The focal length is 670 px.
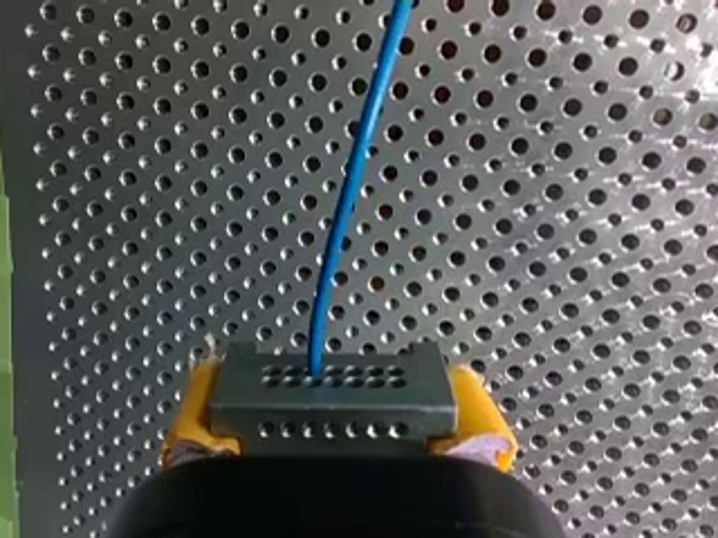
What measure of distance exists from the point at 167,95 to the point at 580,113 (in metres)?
0.202

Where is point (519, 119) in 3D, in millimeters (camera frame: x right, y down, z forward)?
(76, -71, 328)

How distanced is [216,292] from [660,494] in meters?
0.273

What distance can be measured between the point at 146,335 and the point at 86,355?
4.4cm

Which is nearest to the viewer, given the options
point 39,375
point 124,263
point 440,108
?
point 440,108

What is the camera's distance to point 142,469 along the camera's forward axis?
42.7 cm

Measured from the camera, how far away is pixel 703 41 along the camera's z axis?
0.307 m

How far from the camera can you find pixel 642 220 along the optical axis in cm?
33.6

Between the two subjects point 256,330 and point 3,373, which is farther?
point 3,373

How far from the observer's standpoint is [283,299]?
1.227 feet

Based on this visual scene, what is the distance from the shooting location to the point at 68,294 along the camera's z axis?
390 mm

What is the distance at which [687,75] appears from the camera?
313 mm

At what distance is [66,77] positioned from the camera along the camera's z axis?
347mm

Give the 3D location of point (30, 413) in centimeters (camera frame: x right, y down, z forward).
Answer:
(-21.1, 9.3, 42.3)

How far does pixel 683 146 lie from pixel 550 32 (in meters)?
0.081

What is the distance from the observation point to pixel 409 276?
1.182 ft

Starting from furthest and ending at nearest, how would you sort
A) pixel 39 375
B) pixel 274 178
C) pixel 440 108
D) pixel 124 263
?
1. pixel 39 375
2. pixel 124 263
3. pixel 274 178
4. pixel 440 108

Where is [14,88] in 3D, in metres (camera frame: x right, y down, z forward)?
(-0.182, -0.095, 0.352)

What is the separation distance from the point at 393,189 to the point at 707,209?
0.148 metres

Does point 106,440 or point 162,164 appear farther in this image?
point 106,440

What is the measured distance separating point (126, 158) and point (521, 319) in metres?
0.227

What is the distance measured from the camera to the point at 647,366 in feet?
1.184

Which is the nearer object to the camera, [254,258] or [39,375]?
[254,258]
